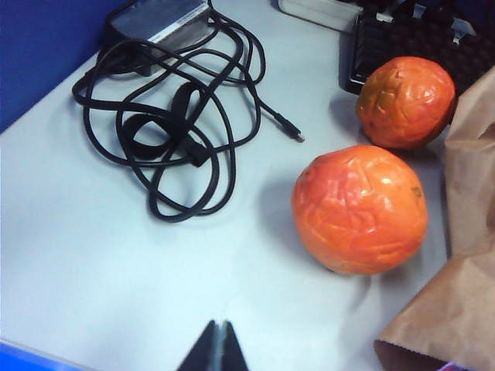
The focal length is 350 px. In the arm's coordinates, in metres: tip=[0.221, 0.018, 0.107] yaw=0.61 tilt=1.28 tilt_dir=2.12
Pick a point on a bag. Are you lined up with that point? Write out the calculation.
Bag: pixel (464, 294)
Where the gripper would land if lowered vertically: below the picture
Offset right in the picture ≈ 0.116 m
Offset up in the picture ≈ 0.041 m
Picture right, in the arm's axes = (cos(yaw), sin(yaw)) = (cos(0.61), sin(0.61)) = (0.820, 0.573)
Picture up, in the arm's axes = (-sin(yaw), cos(yaw)) = (-0.573, 0.820)
Move = offset right × picture right + offset up × picture up = 0.116 × (0.820, 0.573) + 0.041 × (-0.573, 0.820) = (0.072, 0.100) m
Target = tip + move = (0.221, 0.018) + (0.072, 0.100) = (0.293, 0.118) m
Length of the move = √(0.072² + 0.100²) = 0.123 m
Lined up (within 0.02 m)? 0.123 ≥ 0.02, so no
